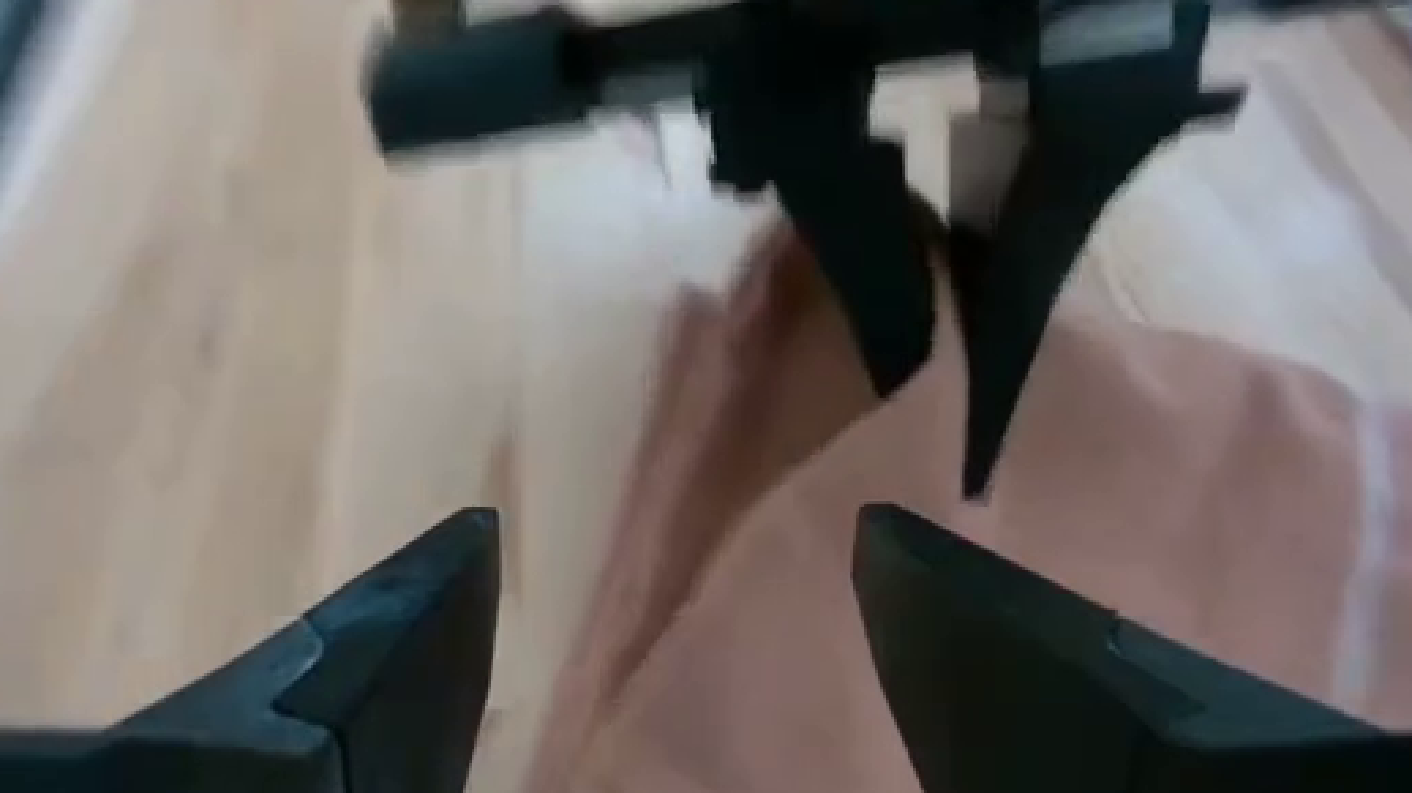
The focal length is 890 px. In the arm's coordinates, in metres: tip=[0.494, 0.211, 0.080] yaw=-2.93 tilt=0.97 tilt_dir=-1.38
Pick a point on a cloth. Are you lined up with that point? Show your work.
Cloth: pixel (1230, 500)
Going straight down, the gripper lands at: (643, 733)
Error right in the image ≈ 0.151 m
Error up in the image ≈ 0.061 m
Image right, in the arm's axes = (cos(yaw), sin(yaw)) = (cos(-2.93), sin(-2.93)) = (-0.978, -0.210)
Image up, in the arm's axes = (-sin(yaw), cos(yaw)) = (0.210, -0.978)
Move = error right * image right + error up * image up = 0.151 * (-0.978, -0.210) + 0.061 * (0.210, -0.978) = (-0.135, -0.091) m
Goal = tip + move = (0.494, 0.211) + (-0.135, -0.091) = (0.359, 0.120) m
Distance to move = sqrt((-0.135)^2 + (-0.091)^2) = 0.163 m
Lined up (within 0.02 m)? 0.163 >= 0.02, so no
